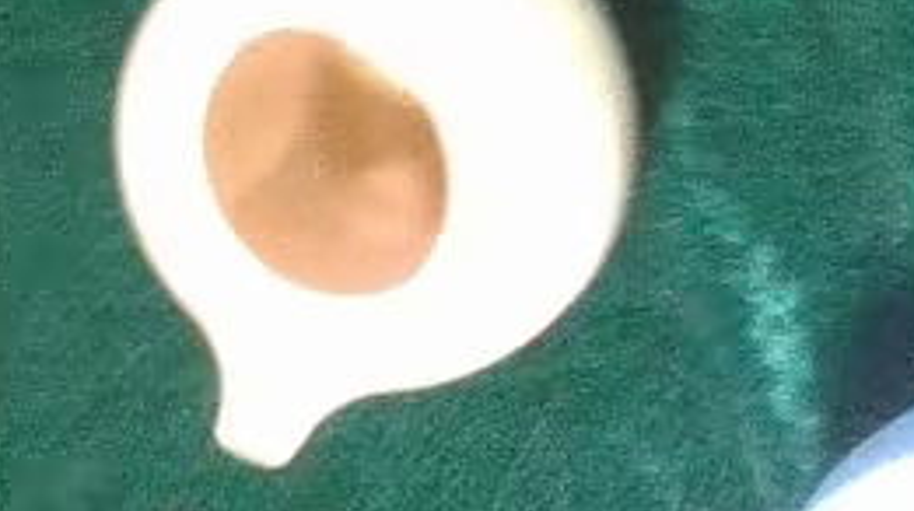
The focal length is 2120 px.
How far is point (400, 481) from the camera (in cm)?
42.1
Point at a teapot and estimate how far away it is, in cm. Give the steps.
Location: (372, 155)
Edges: (124, 201), (603, 11)
Apparent size = sqrt((603 - 124)^2 + (201 - 11)^2) = 515 px
Physical size: about 9.1 cm
Depth = focal length * physical size / apparent size = 2120 * 9.1 / 515 = 37.5 cm
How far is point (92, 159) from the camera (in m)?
0.430
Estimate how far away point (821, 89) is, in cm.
38.1
